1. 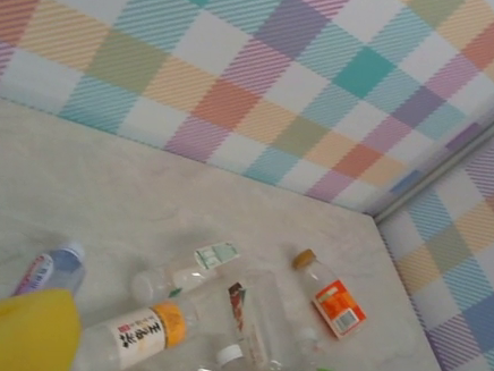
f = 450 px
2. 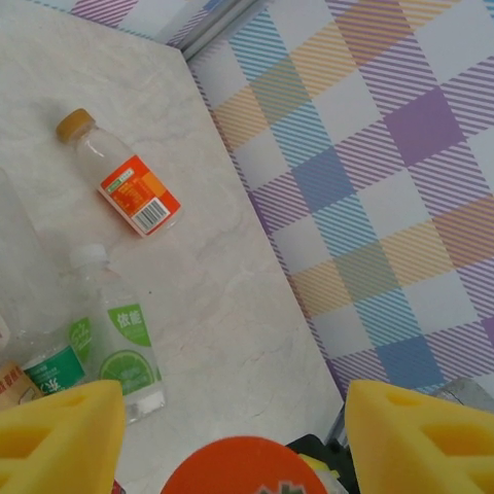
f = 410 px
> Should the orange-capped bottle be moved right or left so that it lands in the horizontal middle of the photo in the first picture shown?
left
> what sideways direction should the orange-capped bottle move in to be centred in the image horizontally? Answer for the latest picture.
right
